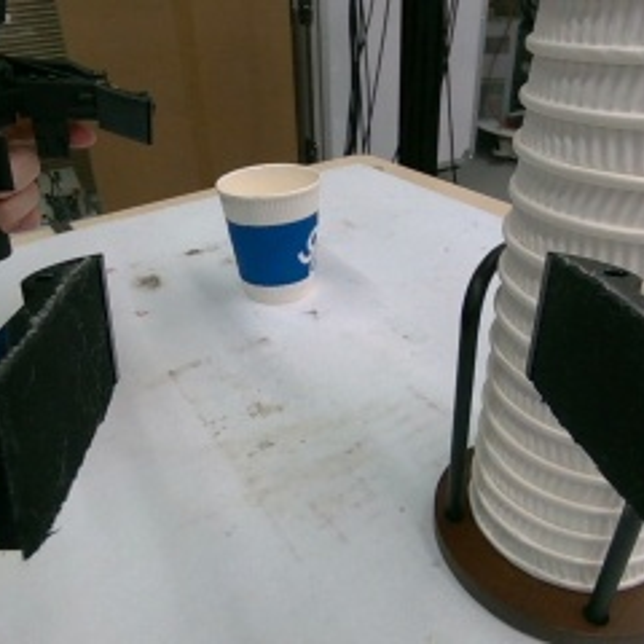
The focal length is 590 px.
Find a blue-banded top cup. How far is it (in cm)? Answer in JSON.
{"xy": [269, 213], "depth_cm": 41.0}
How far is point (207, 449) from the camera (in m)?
0.325
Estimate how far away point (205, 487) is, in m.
0.301
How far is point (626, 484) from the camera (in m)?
0.085
